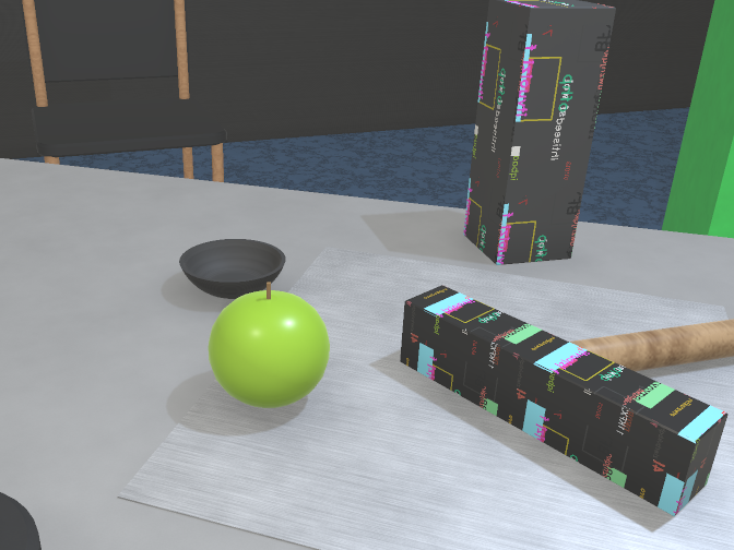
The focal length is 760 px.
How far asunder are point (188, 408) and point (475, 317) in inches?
7.12

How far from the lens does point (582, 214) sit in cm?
273.7

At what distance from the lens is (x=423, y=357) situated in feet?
1.577

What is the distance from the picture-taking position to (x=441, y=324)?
46.1 cm

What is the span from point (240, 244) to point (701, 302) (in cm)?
36.7

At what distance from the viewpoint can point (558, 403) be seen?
0.413m

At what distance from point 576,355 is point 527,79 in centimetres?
25.0

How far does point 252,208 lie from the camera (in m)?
0.747

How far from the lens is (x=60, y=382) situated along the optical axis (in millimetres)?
459

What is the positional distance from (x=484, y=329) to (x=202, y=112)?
166.7 centimetres

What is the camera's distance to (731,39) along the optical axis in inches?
81.11

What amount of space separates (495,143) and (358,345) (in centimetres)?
22.5

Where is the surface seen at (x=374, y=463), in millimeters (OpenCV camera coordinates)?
(4, 101, 405)

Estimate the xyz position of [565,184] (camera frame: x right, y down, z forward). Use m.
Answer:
(0.164, -0.075, 0.635)

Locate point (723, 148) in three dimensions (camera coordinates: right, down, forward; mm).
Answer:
(918, -325, 1993)

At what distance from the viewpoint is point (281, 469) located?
39.6 cm

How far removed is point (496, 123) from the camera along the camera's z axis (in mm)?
627

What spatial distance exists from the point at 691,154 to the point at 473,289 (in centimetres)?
197.8
